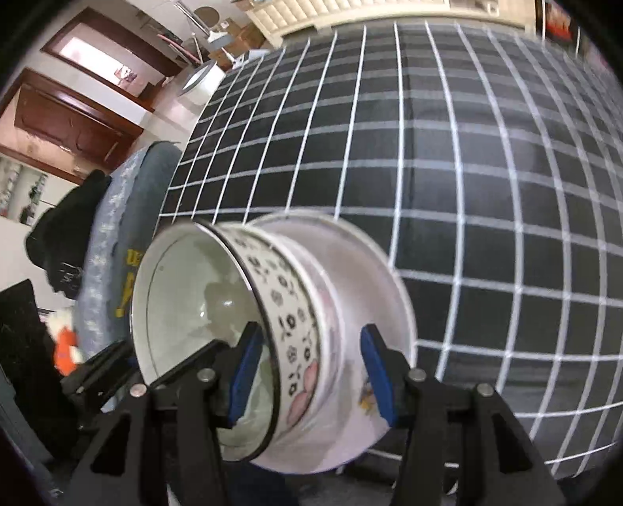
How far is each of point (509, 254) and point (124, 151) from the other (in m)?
3.216

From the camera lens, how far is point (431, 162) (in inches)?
6.70

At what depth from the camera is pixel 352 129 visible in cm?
21.1

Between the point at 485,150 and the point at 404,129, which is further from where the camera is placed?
the point at 404,129

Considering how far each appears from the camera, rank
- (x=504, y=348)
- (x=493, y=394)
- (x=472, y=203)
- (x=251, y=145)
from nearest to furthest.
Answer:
(x=493, y=394), (x=504, y=348), (x=472, y=203), (x=251, y=145)

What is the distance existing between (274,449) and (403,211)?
198mm

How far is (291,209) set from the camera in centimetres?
21.7

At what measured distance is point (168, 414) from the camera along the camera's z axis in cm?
5.8

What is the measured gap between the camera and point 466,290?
13.9 centimetres

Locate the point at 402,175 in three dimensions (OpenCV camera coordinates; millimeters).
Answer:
(73, -63, 179)

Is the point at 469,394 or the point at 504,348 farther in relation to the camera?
the point at 504,348

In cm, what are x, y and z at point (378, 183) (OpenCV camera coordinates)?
(5.4, -5.7, 18.6)

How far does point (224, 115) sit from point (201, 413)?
15.56 inches

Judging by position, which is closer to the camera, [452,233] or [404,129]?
[452,233]

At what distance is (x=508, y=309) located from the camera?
0.398 ft

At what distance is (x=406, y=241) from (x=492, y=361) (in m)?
0.108

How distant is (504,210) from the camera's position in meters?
0.136

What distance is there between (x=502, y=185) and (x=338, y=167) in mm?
143

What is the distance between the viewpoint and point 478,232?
14.3cm

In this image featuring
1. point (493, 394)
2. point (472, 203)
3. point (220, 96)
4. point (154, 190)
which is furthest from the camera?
point (154, 190)

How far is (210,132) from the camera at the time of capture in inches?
12.86

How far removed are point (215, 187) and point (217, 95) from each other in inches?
9.70

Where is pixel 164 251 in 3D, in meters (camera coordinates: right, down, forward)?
(-0.079, -0.002, 0.113)
